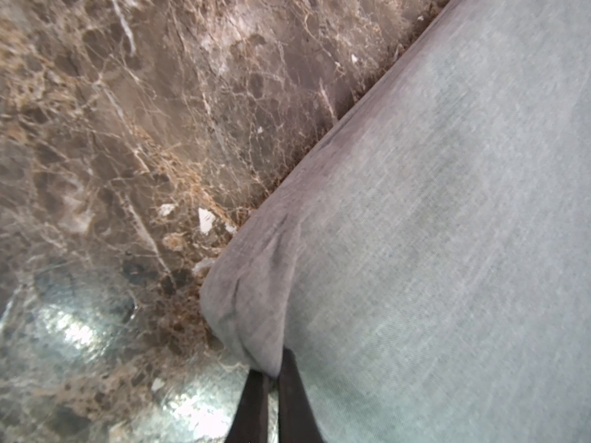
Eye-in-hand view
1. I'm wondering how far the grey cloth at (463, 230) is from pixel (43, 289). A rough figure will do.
It's about 18 cm.
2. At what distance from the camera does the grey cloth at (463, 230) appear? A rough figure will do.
Estimated at 13 cm.
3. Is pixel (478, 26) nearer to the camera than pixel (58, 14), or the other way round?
Going with pixel (58, 14).
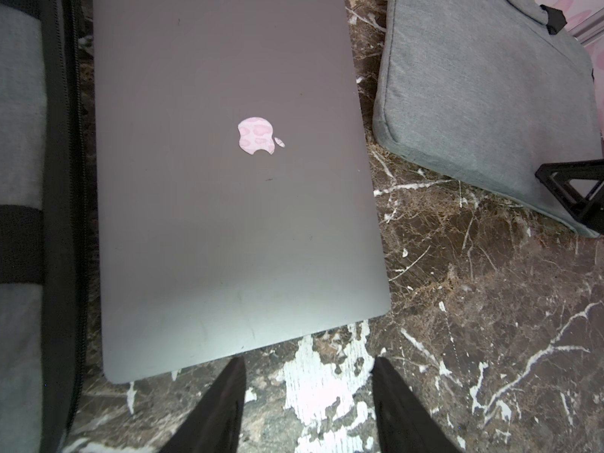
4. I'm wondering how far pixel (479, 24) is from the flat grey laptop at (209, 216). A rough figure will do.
It's about 37 cm.
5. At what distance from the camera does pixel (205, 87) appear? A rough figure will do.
Estimated at 20 cm.
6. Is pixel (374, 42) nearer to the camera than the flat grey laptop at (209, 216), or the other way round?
Going with the flat grey laptop at (209, 216).
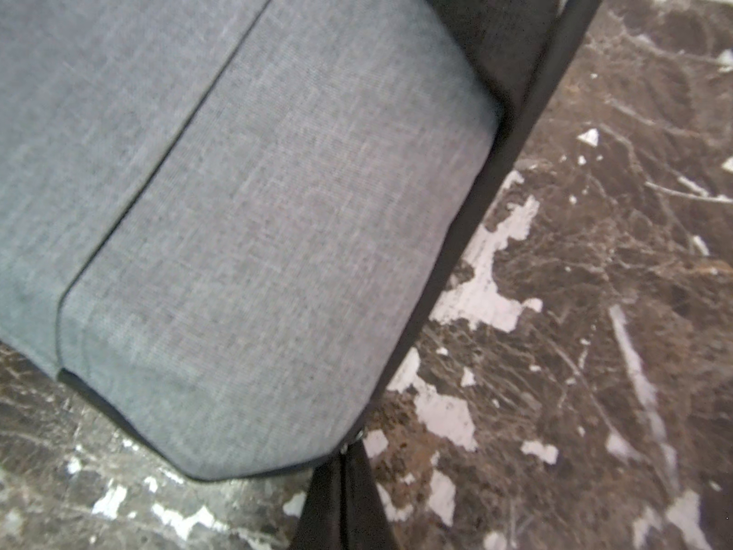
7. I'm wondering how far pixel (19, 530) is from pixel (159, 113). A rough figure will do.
It's about 13 cm.
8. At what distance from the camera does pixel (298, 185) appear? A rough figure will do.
Estimated at 8 cm.
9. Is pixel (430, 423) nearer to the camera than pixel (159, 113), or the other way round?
Going with pixel (159, 113).
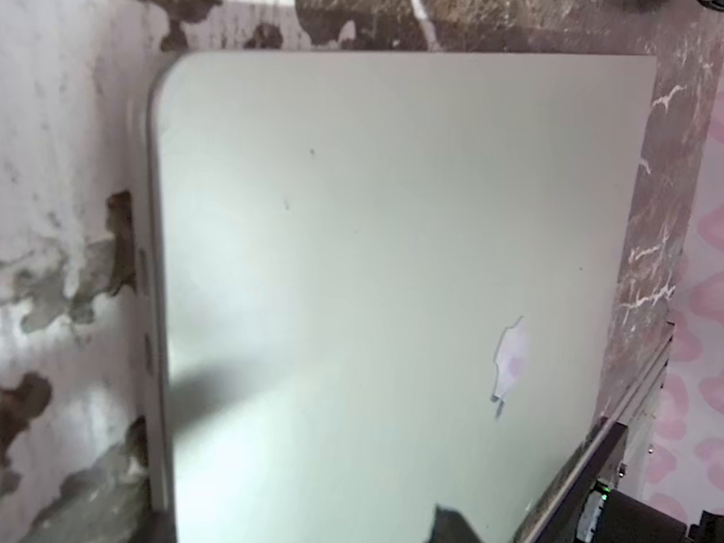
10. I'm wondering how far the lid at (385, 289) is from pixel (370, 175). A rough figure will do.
It's about 3 cm.
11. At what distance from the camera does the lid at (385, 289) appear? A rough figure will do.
Estimated at 14 cm.
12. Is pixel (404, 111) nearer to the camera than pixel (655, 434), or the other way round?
Going with pixel (404, 111).
